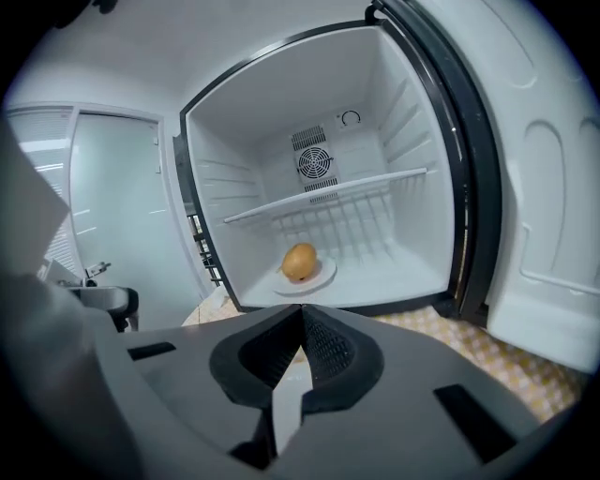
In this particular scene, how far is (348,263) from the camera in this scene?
324mm

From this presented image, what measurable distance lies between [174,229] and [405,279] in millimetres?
1772

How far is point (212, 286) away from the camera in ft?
4.805

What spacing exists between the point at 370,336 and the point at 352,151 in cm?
38.5

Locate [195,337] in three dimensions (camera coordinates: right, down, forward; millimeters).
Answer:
(-50, 48, 49)

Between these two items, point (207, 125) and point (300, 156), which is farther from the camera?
point (300, 156)

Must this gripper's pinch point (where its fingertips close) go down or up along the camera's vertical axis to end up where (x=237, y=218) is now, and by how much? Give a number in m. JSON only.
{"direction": "up", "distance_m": 0.089}

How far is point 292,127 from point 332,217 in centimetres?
27.8

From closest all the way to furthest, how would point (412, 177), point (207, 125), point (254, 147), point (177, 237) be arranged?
point (412, 177) < point (207, 125) < point (254, 147) < point (177, 237)

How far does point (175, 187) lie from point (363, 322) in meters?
1.835

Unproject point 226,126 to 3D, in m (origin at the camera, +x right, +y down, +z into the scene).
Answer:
(-0.176, -0.263, 0.261)

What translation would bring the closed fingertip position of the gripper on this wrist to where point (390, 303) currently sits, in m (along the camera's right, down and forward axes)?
(0.145, 0.048, 0.079)

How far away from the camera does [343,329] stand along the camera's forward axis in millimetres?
67

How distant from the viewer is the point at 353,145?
1.023ft

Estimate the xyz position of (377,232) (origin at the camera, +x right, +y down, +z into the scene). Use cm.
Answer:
(20.8, -1.5, 35.9)

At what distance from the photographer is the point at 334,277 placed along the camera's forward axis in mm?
284

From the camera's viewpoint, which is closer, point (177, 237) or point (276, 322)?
point (276, 322)

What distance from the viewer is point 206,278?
141.6cm

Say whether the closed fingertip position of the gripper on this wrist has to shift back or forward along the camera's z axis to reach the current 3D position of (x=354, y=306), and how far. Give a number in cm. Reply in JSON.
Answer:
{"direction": "forward", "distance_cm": 9.6}

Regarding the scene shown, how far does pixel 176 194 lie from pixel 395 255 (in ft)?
5.990

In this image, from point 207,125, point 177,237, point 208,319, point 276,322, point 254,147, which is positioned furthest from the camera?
point 177,237

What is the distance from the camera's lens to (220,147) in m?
0.274

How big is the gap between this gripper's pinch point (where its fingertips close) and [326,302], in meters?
0.139

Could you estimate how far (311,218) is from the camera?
405 mm

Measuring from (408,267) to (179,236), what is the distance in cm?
177.3

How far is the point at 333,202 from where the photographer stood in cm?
37.4
